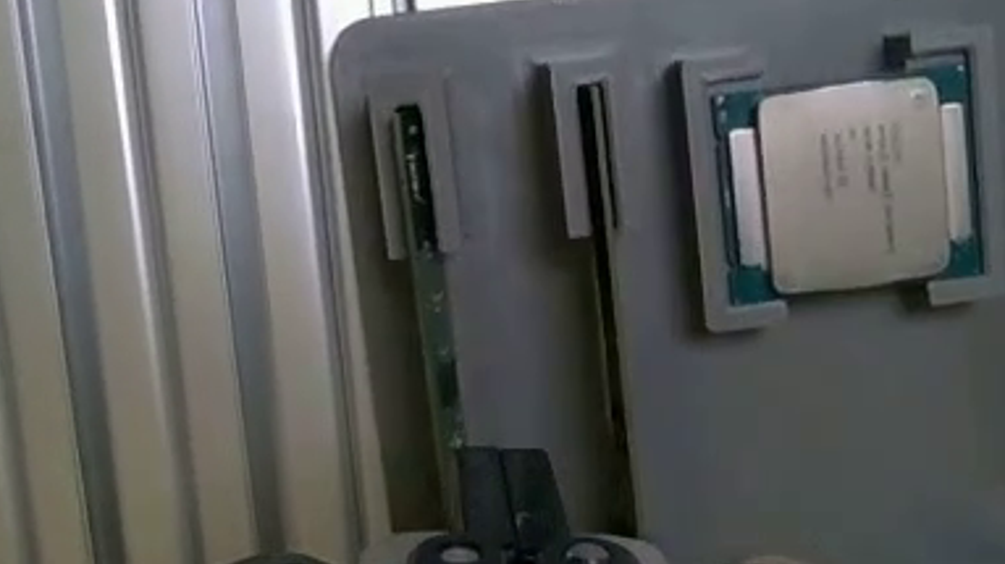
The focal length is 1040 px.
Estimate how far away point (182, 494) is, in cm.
24.6
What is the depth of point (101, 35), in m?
0.235
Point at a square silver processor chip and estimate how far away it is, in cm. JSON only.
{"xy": [851, 150], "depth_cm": 21.2}
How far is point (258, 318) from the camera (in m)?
0.242
